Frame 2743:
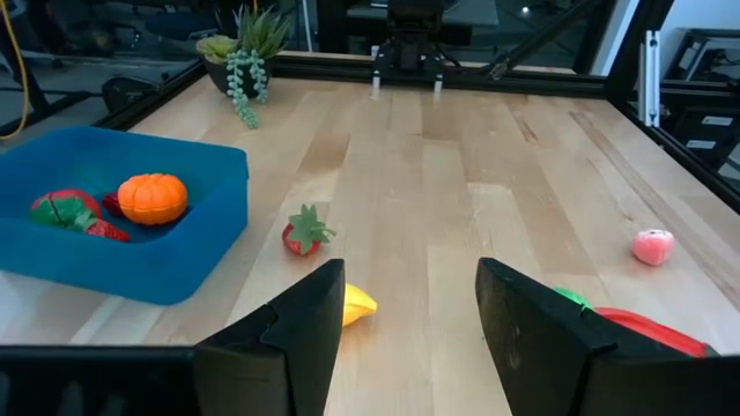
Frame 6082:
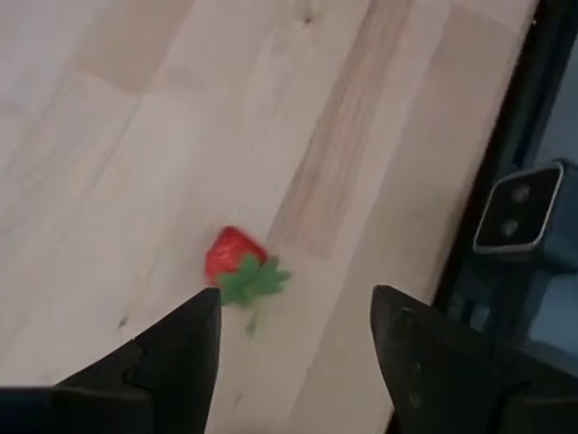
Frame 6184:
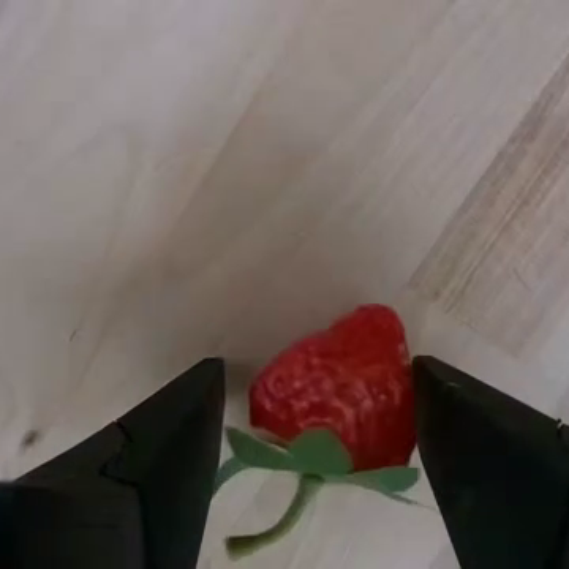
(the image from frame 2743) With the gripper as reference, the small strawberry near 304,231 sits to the left.
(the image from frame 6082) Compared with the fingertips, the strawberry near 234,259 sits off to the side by 17mm left.
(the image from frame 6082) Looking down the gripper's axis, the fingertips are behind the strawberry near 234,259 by 65mm.
